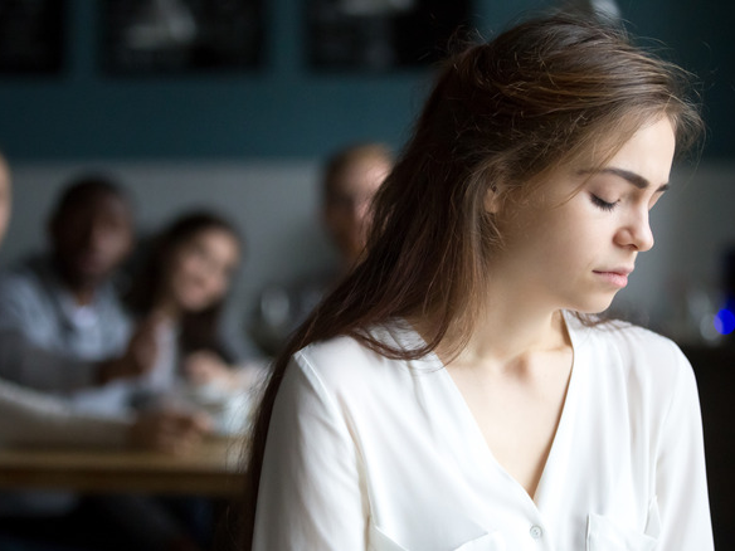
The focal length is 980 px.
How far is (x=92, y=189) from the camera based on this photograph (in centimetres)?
310

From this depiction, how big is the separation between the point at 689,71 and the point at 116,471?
3.76 feet

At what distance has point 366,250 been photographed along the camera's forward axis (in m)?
1.03

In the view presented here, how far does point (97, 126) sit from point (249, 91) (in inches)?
26.0

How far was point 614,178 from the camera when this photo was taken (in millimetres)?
850

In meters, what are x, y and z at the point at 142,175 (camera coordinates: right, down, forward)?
(-0.93, -0.41, 4.06)

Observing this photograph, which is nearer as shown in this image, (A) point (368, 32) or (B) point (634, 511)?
(B) point (634, 511)

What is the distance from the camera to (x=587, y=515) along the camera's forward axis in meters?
0.93

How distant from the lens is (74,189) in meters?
3.12

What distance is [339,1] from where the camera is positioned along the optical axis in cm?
400

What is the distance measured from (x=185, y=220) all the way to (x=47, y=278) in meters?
0.46

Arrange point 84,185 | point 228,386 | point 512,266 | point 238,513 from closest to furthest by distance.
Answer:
1. point 512,266
2. point 238,513
3. point 228,386
4. point 84,185

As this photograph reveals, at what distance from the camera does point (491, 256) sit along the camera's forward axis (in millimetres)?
939

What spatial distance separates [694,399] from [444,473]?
28 cm

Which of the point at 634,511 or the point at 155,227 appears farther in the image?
the point at 155,227

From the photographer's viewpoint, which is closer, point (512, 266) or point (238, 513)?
point (512, 266)

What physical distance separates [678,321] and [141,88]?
2.36m

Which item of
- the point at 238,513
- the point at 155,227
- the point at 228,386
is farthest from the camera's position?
the point at 155,227

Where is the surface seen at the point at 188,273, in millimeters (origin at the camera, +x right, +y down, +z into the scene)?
(-557, -6, 3043)

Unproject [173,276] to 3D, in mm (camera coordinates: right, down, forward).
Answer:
(-612, 2, 3083)

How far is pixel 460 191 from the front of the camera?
91 centimetres

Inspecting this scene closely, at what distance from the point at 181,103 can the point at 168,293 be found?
123 cm

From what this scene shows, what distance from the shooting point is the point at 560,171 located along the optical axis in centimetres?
87
